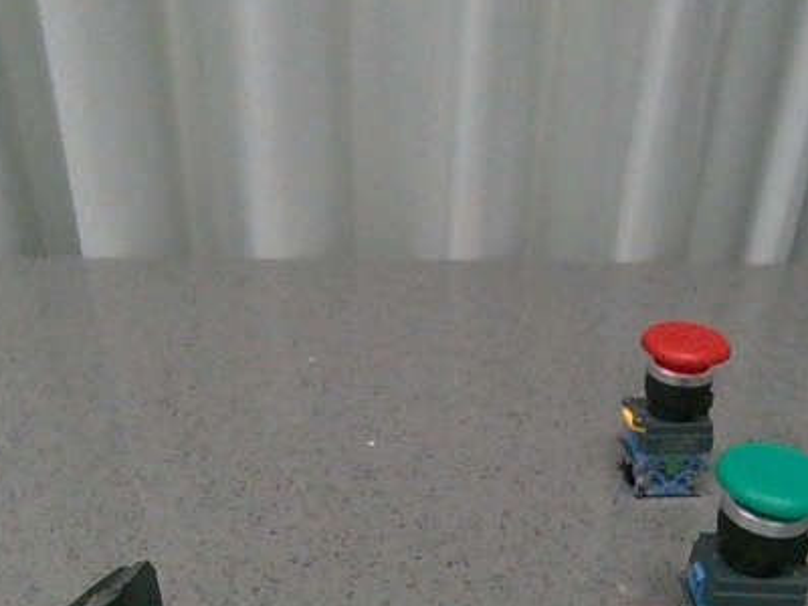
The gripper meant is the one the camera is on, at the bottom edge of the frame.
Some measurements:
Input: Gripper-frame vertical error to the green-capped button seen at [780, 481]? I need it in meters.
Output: 0.08 meters down
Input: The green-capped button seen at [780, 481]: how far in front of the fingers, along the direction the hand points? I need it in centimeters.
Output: 14 centimeters
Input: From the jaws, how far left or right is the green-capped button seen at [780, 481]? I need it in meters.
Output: 0.11 meters right
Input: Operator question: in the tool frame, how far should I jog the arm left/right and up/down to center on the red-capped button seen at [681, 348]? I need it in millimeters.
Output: 110 millimeters right, 79 millimeters down
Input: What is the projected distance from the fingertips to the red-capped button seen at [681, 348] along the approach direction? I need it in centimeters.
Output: 23 centimeters
